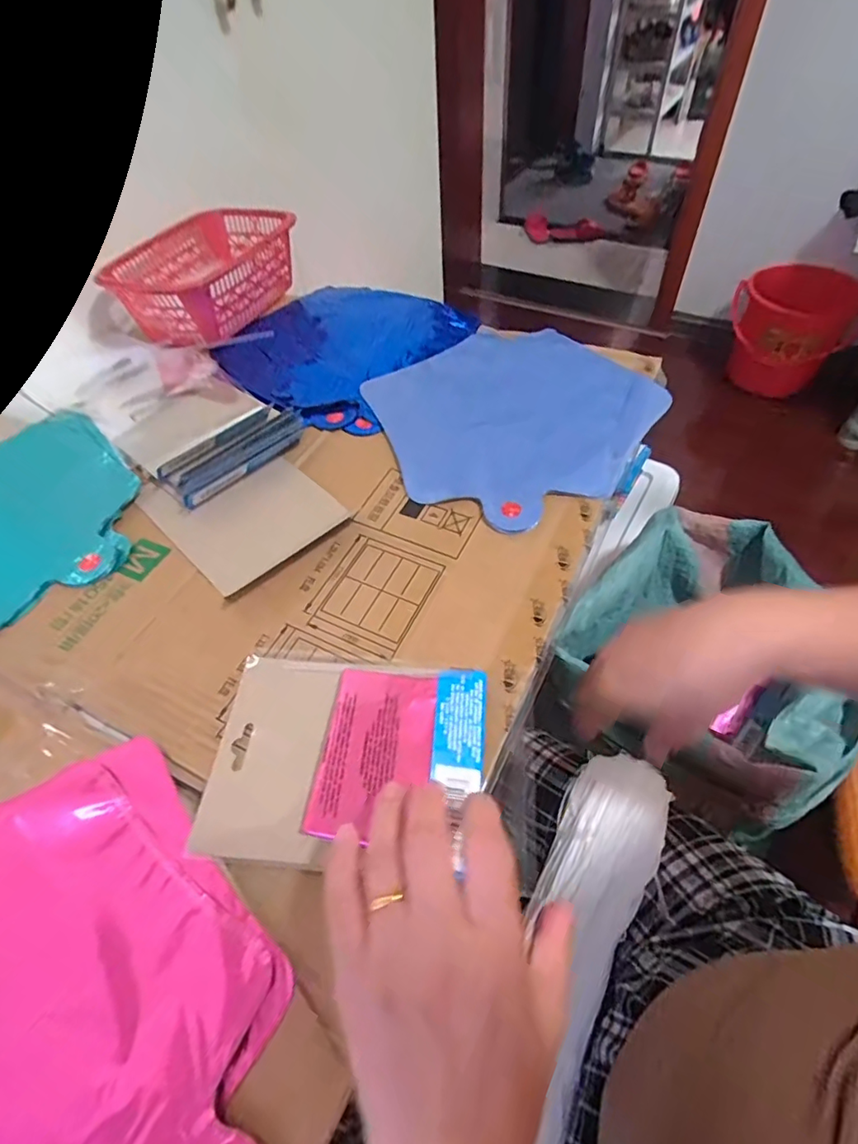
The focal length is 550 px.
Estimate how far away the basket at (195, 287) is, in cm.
63.0
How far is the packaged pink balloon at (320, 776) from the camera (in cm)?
31.0
